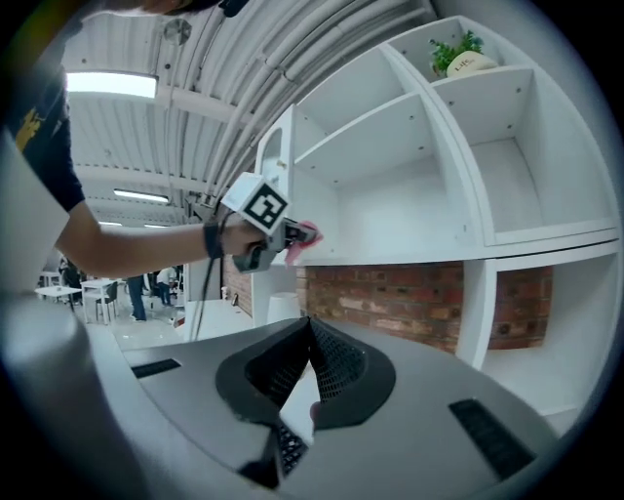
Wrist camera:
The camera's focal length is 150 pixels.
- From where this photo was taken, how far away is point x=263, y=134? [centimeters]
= 126.3
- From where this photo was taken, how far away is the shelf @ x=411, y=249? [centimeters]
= 39.3
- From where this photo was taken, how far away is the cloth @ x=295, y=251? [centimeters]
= 32.9
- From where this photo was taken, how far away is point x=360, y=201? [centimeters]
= 52.8
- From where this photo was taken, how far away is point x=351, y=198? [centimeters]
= 55.6
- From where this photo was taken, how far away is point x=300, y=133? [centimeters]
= 48.2
